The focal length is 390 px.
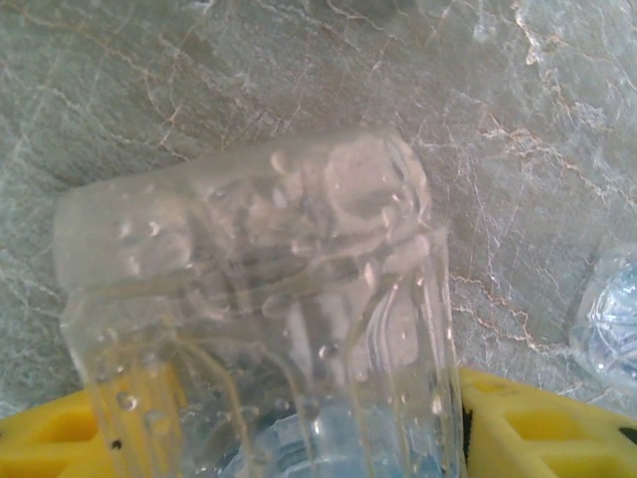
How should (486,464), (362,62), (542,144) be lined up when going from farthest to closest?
(542,144) > (362,62) > (486,464)

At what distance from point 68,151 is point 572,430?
110 mm

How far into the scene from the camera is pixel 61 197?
8.5cm

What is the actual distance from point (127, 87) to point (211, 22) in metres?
0.025

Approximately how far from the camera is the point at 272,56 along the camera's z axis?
100mm

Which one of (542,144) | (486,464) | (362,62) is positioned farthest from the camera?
(542,144)

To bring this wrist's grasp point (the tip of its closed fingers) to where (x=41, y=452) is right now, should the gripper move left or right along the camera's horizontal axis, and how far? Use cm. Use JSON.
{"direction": "left", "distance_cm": 4.3}

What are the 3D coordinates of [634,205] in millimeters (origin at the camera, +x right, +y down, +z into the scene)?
(141, -15, 170)

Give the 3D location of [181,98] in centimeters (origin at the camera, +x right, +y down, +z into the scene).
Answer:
(-3.1, -3.4, 9.2)

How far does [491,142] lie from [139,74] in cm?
11.0

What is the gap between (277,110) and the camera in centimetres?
10.2

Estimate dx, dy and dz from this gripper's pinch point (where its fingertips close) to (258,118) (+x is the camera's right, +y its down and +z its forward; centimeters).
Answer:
(-1.5, -6.6, 0.6)

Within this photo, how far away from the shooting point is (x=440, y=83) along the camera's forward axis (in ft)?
0.399

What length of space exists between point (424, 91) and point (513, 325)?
0.303 feet

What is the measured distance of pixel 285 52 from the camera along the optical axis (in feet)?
0.331

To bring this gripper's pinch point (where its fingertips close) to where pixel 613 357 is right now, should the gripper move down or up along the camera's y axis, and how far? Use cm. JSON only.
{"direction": "down", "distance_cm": 1.9}

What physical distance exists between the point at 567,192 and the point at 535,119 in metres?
0.033

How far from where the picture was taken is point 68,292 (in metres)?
0.087

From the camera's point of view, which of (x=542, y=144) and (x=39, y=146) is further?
(x=542, y=144)

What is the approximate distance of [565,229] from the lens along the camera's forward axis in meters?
0.154

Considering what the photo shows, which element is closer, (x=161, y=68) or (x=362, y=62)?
(x=161, y=68)

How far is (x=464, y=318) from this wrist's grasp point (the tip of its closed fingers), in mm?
67

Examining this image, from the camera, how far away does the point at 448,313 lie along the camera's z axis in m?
0.130

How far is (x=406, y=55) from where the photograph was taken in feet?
0.379

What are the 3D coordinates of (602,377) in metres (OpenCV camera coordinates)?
(0.130, 0.062, 0.175)

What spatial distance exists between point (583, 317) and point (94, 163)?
0.187 meters

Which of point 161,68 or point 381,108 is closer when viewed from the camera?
point 161,68
